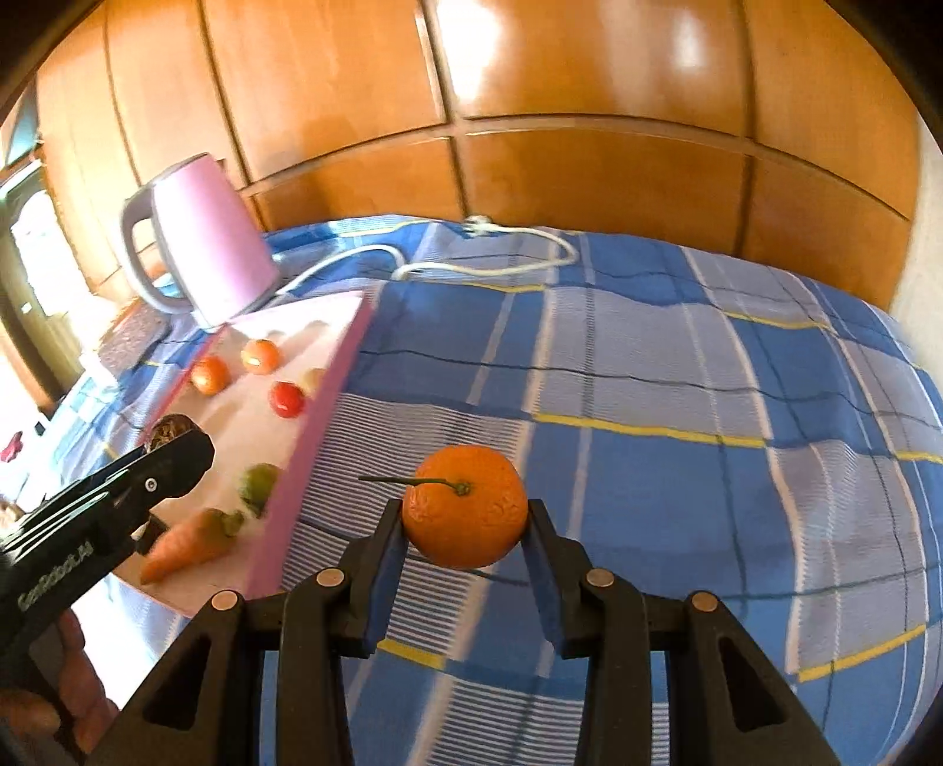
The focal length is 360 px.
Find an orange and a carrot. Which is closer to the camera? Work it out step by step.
Orange: pixel (460, 530), depth ≈ 9.8 cm
Carrot: pixel (201, 538), depth ≈ 16.2 cm
Comparison: 9.8 < 16.2
Closer to the camera: orange
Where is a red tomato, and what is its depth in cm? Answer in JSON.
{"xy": [286, 400], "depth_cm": 24.3}
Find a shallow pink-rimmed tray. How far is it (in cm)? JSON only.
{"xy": [319, 333], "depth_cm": 33.2}
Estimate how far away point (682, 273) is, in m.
0.318
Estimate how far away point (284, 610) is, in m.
0.063
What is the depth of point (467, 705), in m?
0.117
